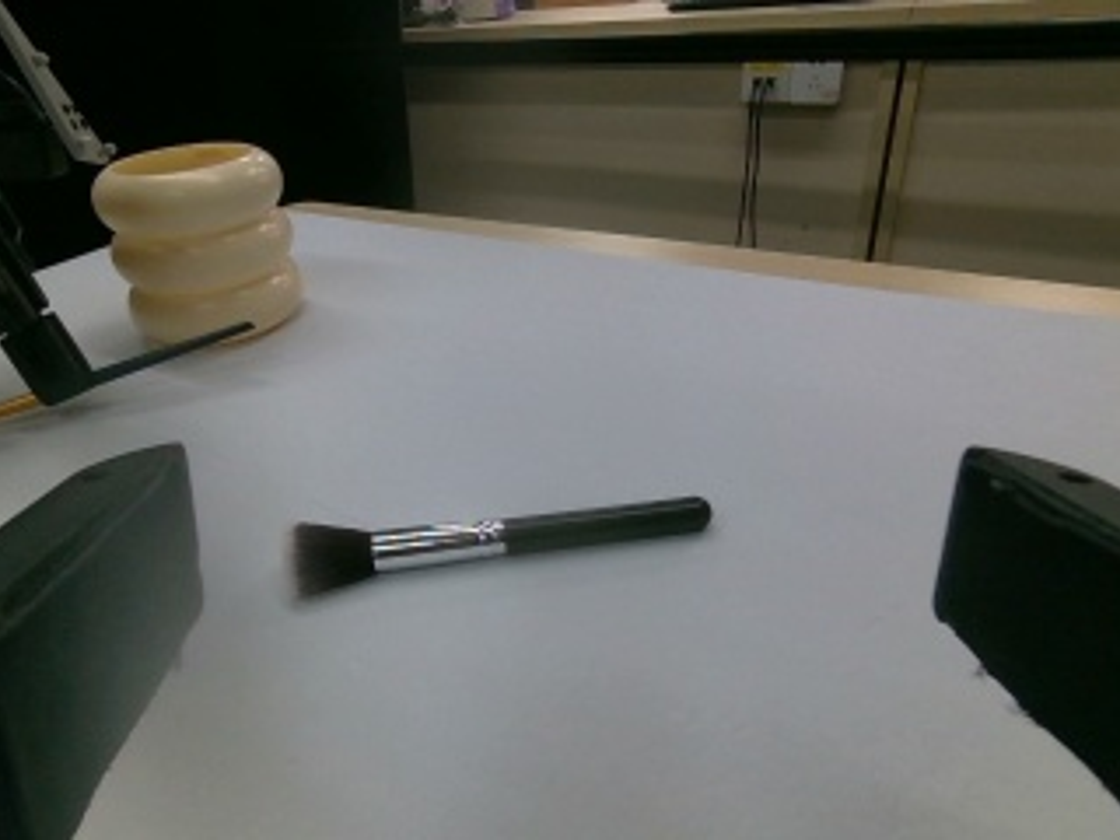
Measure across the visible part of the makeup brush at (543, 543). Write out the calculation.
Physical size ≈ 13.6 cm
Edges: (294, 560), (682, 535)
Size in pixels = √((682 − 294)² + (560 − 535)²) = 389 px
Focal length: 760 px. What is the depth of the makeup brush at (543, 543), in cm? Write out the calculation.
Depth = focal length × physical size ÷ size in pixels = 760 × 13.6 ÷ 389 = 26.6 cm
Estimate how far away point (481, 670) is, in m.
0.227
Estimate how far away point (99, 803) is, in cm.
19.7
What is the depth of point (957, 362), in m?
0.364
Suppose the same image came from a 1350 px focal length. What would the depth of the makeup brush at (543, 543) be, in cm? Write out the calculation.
Depth = focal length × physical size ÷ size in pixels = 1350 × 13.6 ÷ 389 = 47.2 cm
